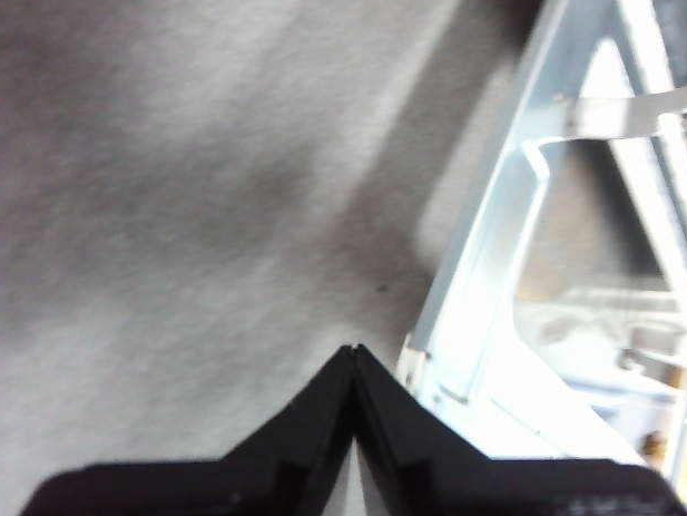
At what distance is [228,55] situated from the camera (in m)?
0.138

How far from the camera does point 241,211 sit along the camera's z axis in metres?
0.146

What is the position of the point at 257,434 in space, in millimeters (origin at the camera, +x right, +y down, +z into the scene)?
(-15, 30, 88)

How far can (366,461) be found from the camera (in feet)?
0.343

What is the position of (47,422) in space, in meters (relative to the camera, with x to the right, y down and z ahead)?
(-0.069, 0.039, 0.120)

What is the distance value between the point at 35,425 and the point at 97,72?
0.270ft

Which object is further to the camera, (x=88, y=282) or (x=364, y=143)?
(x=364, y=143)

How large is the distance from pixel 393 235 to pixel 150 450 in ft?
0.350

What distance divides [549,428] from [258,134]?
201 millimetres

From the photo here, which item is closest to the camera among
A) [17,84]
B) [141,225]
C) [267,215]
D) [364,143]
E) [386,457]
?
[386,457]

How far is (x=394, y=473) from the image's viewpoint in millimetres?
73

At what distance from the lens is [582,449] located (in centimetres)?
27.4

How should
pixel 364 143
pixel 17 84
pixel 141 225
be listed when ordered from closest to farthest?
1. pixel 17 84
2. pixel 141 225
3. pixel 364 143

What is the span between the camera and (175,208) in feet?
0.438

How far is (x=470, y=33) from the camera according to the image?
20.4 cm

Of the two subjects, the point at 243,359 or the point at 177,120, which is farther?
the point at 243,359

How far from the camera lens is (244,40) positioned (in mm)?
140

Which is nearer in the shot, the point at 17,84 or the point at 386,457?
the point at 386,457

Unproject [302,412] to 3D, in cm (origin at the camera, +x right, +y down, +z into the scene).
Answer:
(-0.8, 2.9, 9.4)

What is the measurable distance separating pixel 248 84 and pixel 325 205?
45 mm

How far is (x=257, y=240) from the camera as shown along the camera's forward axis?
0.496ft

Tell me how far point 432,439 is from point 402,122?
0.425 feet

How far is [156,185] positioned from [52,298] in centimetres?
3.6
